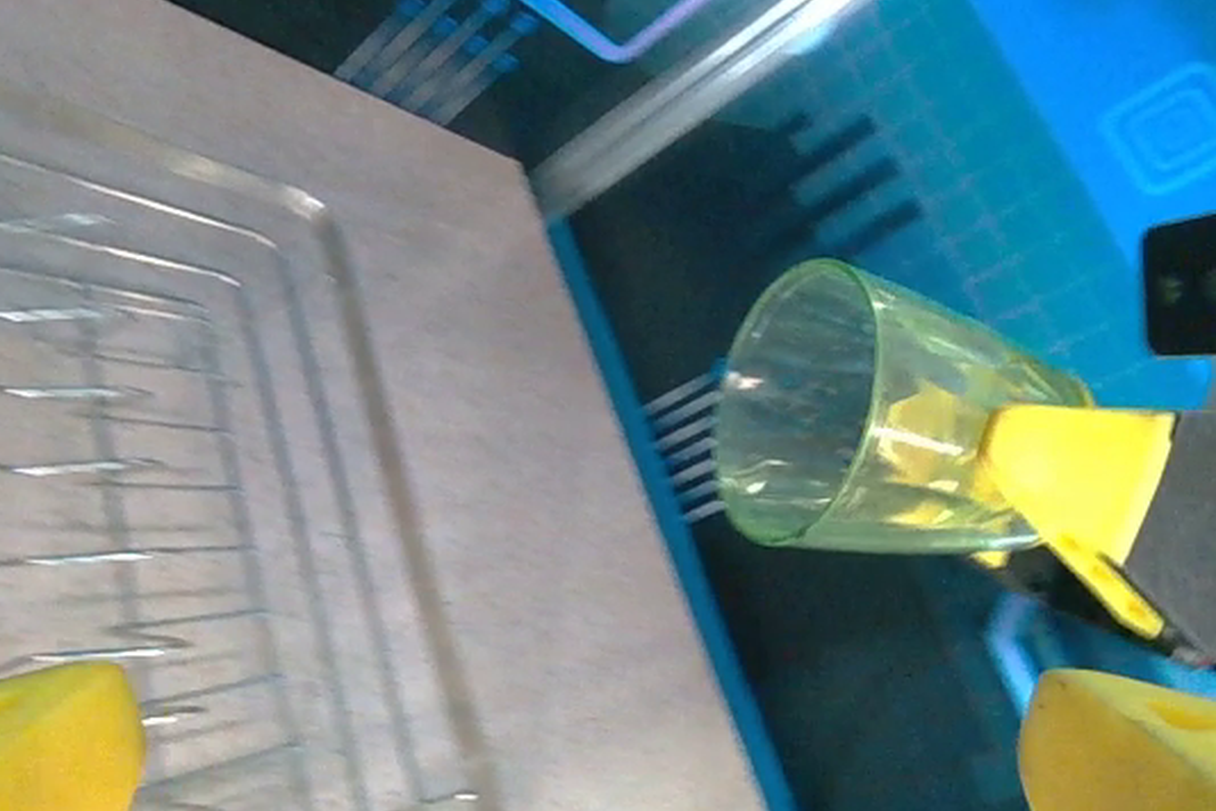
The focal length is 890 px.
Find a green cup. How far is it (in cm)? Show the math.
Location: (916, 386)
Edges: (844, 550), (936, 307)
Span in pixels = √((936 - 844)² + (550 - 307)²) = 260 px
Physical span ≈ 6.3 cm
Depth = focal length · physical span / span in pixels = 890 · 6.3 / 260 = 21.6 cm
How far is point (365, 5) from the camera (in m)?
0.640
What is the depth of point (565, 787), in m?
0.532
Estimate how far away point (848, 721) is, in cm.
72.3
